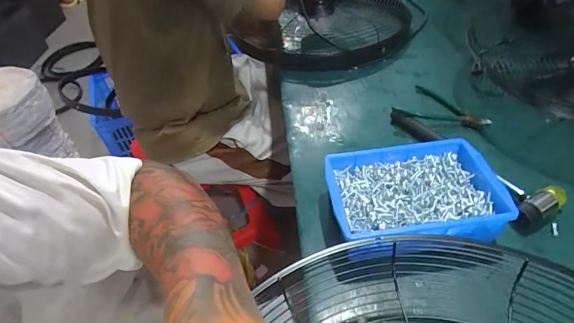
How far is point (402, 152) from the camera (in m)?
0.412
